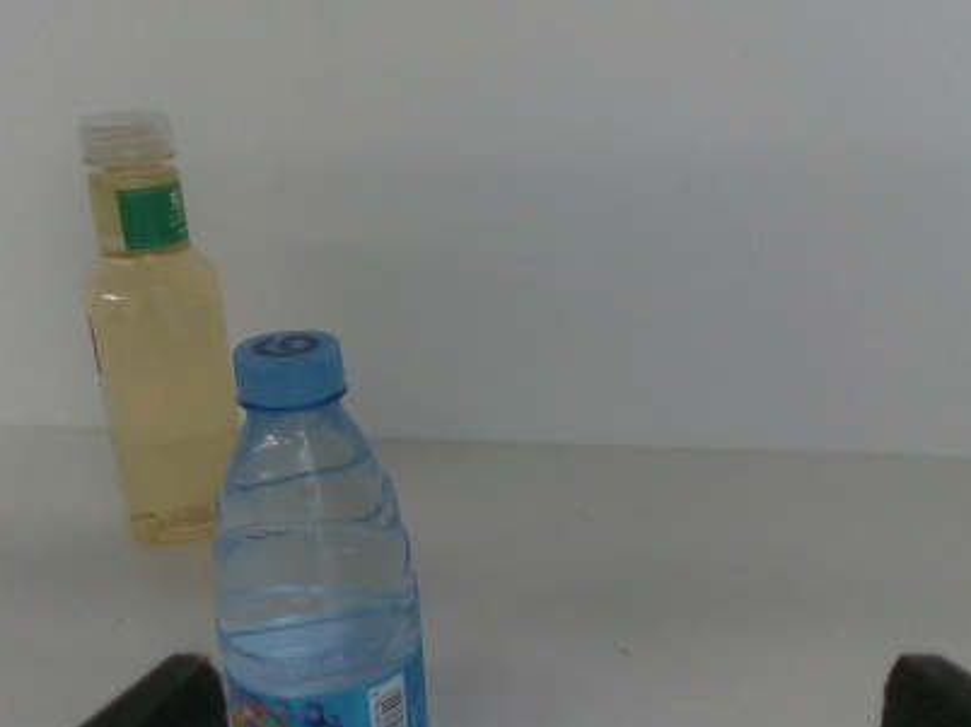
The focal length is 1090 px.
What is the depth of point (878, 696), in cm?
42.3
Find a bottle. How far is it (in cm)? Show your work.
Location: (312, 551)
Endpoints: (217, 591), (415, 577)
Size in pixels = sqrt((415 - 217)**2 + (591 - 577)**2) = 198 px
Physical size ~ 6.0 cm
Distance from the camera = focal length * physical size / size in pixels = 1090 * 6.0 / 198 = 33.0 cm
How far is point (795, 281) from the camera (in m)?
0.600
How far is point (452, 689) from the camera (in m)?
0.433
